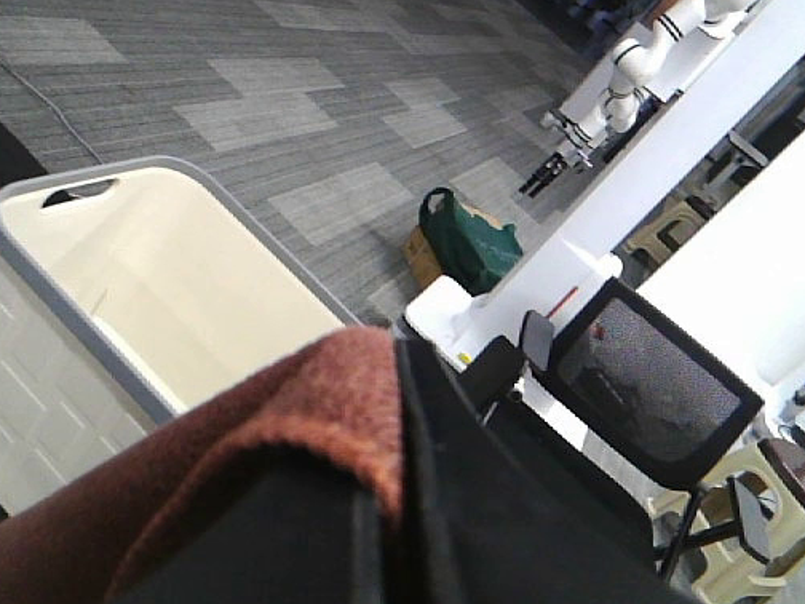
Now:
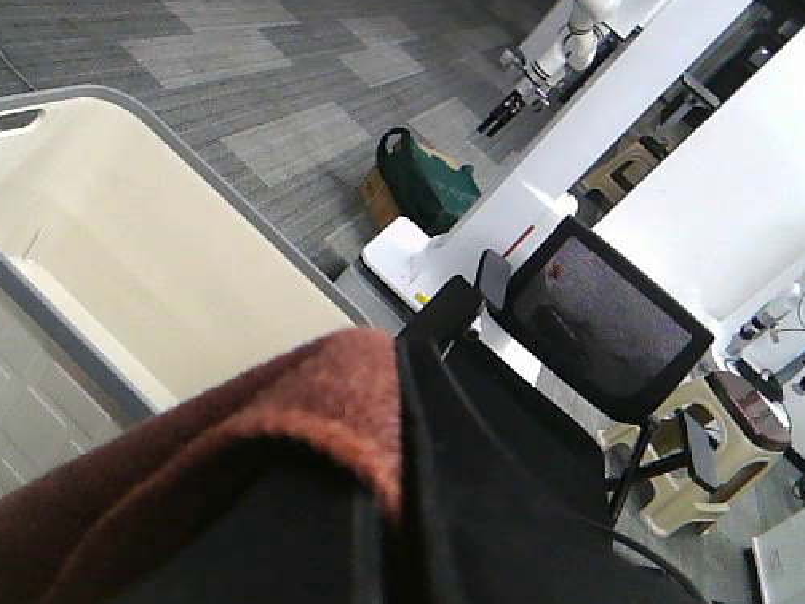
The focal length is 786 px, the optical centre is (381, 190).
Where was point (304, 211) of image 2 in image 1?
[347, 270]
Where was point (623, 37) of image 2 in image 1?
[664, 100]
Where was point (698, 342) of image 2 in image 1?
[748, 406]
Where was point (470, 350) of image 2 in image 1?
[513, 411]
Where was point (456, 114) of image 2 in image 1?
[497, 173]
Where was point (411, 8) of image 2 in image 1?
[453, 70]
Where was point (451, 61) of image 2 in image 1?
[493, 121]
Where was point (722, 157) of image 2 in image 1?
[770, 218]
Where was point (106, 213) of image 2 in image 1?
[168, 273]
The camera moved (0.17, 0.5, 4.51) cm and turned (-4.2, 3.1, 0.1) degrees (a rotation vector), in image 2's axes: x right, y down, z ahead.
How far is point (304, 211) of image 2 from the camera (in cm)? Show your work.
Same point in image 1: (347, 270)
Lens distortion: small
Without the rotation = (347, 270) rotated by (4.2, -3.1, -0.1) degrees = (305, 212)
Parallax in x = 305 - 304 = 1 px, too small to triangulate
Depth: about 271.5 cm
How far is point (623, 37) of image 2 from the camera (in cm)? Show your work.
Same point in image 1: (664, 100)
Lens distortion: small
Without the rotation = (664, 100) rotated by (4.2, -3.1, -0.1) degrees = (619, 43)
Parallax in y = 43 - 37 = 6 px, too small to triangulate
Depth: about 195.5 cm
